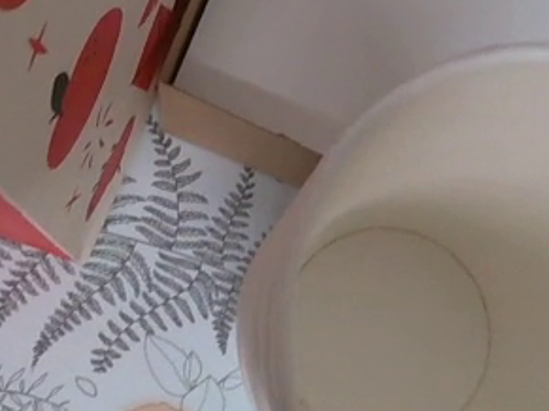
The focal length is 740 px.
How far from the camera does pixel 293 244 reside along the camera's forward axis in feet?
0.381

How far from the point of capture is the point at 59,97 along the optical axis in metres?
0.148

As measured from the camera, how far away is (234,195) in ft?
0.917

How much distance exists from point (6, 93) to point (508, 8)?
0.201m

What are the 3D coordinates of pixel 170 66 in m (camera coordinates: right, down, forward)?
(-0.034, -0.045, 0.243)

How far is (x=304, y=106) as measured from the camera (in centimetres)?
24.9

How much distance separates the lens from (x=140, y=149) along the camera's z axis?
0.277m

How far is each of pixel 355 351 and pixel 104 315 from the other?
9.8 centimetres

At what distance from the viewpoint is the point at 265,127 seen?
225 mm

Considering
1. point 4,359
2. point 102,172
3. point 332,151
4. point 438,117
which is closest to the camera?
point 332,151

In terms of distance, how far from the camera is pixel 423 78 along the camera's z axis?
0.420ft

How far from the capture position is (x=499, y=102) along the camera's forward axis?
14.2 cm

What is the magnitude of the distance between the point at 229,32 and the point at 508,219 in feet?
0.385

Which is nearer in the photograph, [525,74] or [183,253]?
[525,74]

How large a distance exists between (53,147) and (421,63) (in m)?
0.143

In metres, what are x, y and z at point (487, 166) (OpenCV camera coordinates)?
(0.049, -0.009, 0.169)

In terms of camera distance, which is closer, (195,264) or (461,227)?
(461,227)

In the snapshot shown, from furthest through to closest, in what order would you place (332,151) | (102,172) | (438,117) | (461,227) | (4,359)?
(4,359) > (102,172) > (461,227) > (438,117) > (332,151)

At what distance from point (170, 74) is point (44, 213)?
85 millimetres

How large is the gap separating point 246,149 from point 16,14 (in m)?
0.151

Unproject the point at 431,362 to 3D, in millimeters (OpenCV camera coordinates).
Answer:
(46, 47, 217)

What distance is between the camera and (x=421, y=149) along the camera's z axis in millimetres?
161

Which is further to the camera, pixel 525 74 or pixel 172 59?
pixel 172 59
